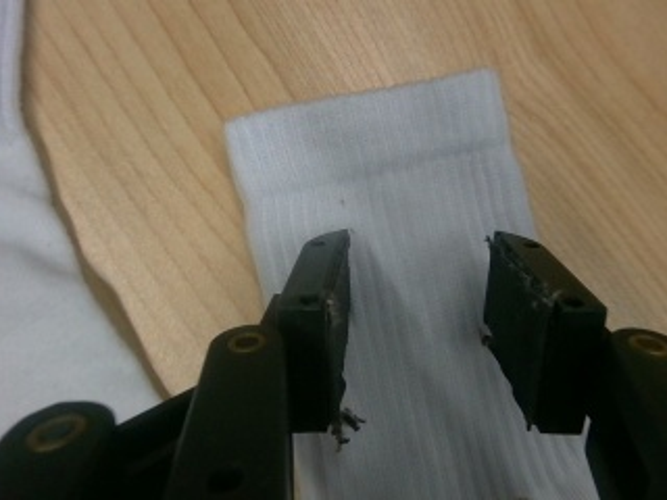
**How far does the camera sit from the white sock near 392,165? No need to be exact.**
12 centimeters.

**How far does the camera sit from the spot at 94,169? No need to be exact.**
12 centimeters.

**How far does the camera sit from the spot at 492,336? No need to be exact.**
9 centimeters.

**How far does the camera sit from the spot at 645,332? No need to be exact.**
7 centimeters.

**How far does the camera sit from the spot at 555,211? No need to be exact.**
12 centimeters.

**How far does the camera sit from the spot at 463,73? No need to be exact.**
12 centimeters.

